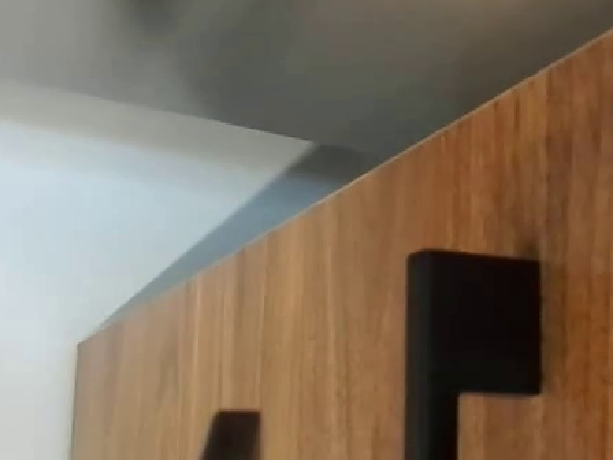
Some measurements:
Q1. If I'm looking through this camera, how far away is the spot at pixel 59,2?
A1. Depth: 56.5 centimetres.

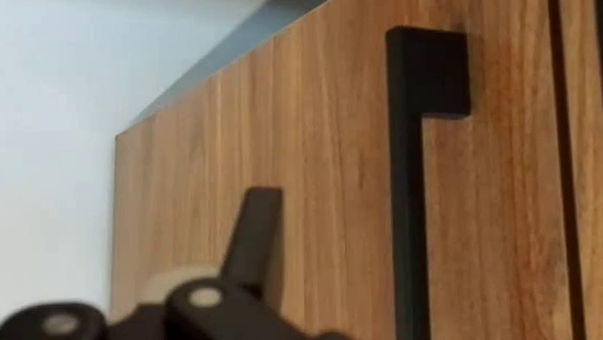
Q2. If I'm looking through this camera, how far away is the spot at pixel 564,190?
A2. Depth: 26.3 centimetres.

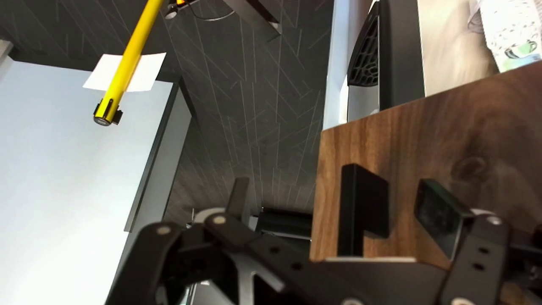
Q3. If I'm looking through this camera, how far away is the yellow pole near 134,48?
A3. Depth: 142.5 centimetres.

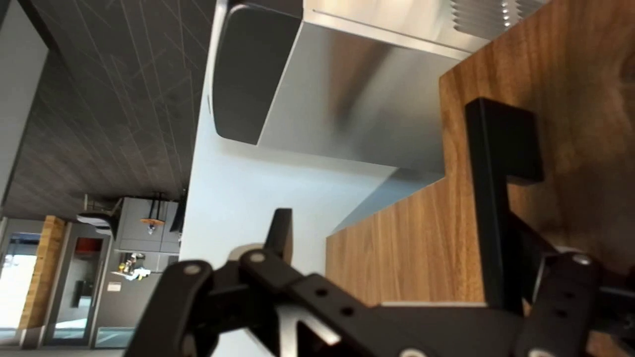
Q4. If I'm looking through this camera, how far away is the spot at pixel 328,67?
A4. Depth: 47.8 centimetres.

